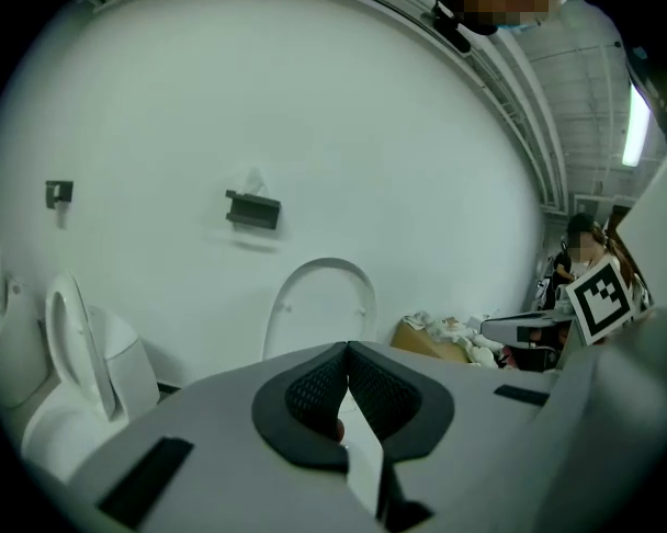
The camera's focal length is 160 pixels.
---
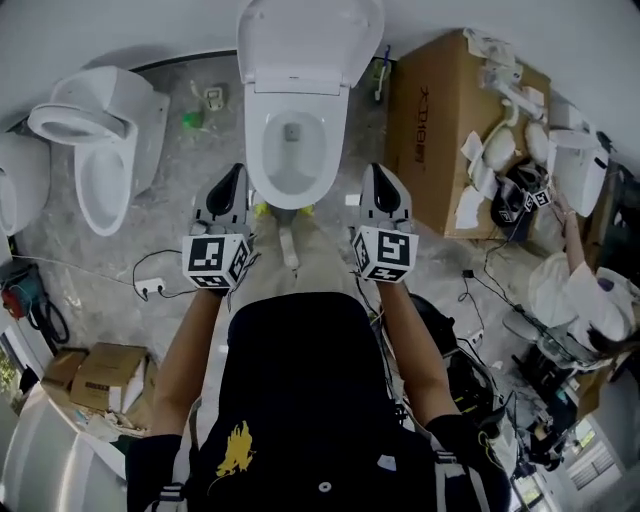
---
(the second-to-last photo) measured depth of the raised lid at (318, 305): 506mm
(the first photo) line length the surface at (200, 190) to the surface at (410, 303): 1061mm
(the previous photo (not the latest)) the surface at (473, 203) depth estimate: 817mm
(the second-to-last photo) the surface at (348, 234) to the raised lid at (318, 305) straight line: 301mm
